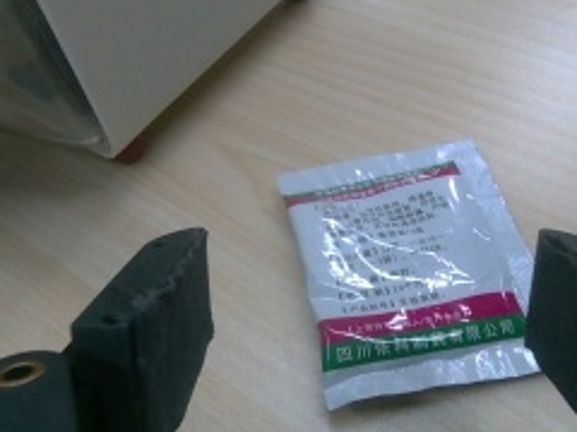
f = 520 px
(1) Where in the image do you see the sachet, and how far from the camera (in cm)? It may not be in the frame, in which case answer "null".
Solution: column 407, row 272, 14.8cm
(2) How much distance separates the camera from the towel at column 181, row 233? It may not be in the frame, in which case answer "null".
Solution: null
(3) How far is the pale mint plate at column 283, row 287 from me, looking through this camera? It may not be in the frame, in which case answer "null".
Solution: null
